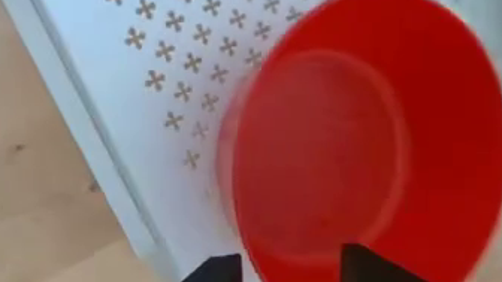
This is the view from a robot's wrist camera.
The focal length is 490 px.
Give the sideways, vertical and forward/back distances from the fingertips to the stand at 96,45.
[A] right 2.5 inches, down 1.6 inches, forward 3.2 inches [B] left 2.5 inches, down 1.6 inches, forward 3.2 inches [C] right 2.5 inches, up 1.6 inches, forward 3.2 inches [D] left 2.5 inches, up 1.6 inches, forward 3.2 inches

D

